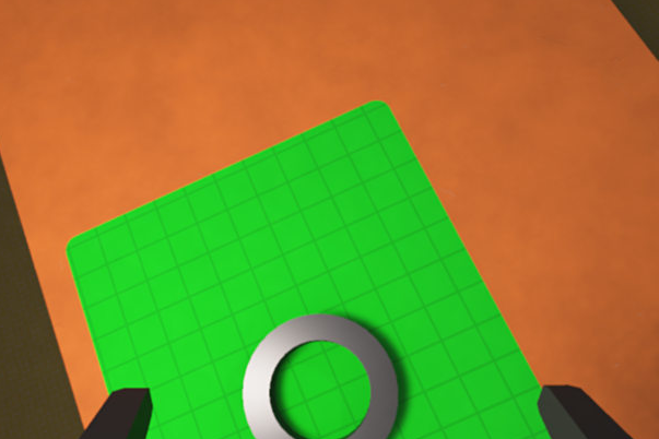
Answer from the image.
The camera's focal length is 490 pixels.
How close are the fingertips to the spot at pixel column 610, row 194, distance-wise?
0.395 m

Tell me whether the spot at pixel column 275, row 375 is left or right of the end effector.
Left

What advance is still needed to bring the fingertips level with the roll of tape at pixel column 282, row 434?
0.182 m

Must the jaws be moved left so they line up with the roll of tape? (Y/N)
Y

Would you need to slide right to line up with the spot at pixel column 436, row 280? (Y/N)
Y

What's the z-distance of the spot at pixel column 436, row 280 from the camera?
0.393 m

